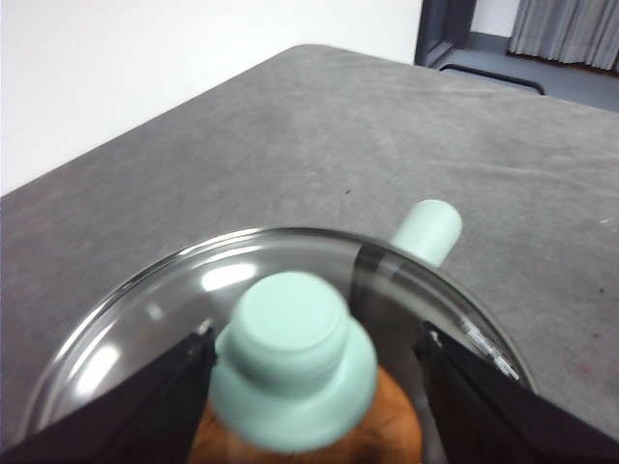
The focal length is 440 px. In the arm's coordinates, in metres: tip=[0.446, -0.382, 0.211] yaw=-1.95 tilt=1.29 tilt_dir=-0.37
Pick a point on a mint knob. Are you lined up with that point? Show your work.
Mint knob: at (292, 361)
Going straight down, the gripper lands at: (320, 338)
Offset right in the picture ≈ -0.007 m
Offset up in the picture ≈ -0.015 m
Picture right, in the arm's axes = (cos(yaw), sin(yaw)) = (cos(-1.95), sin(-1.95)) = (-0.370, -0.929)
Picture up, in the arm's axes = (-sin(yaw), cos(yaw)) = (0.929, -0.370)
Move = offset right × picture right + offset up × picture up = -0.007 × (-0.370, -0.929) + (-0.015) × (0.929, -0.370) = (-0.011, 0.012) m
New position = tip + move = (0.446, -0.382) + (-0.011, 0.012) = (0.435, -0.370) m
Length of the move = √((-0.011)² + 0.012²) = 0.016 m
Lined up (within 0.02 m)? 0.016 < 0.02, so yes
